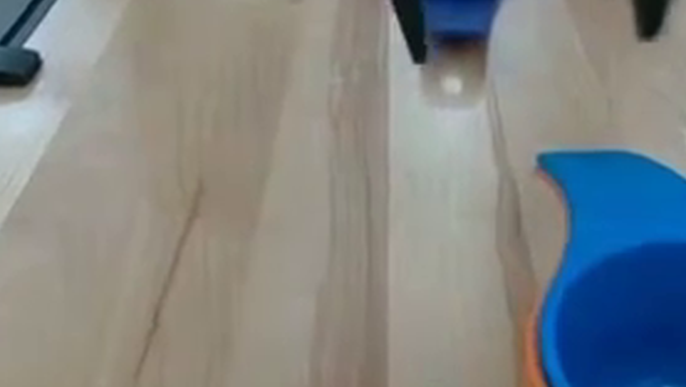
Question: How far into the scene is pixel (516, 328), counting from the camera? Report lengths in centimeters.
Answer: 24.4 cm or so.

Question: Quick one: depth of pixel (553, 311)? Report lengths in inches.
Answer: Estimated at 6.7 in.

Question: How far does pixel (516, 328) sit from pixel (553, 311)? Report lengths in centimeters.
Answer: It's about 7.6 cm.

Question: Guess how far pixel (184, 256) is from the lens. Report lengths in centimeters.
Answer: 27.1 cm.

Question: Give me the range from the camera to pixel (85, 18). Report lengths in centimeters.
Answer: It's about 43.0 cm away.

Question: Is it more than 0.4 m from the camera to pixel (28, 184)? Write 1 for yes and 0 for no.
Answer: 0

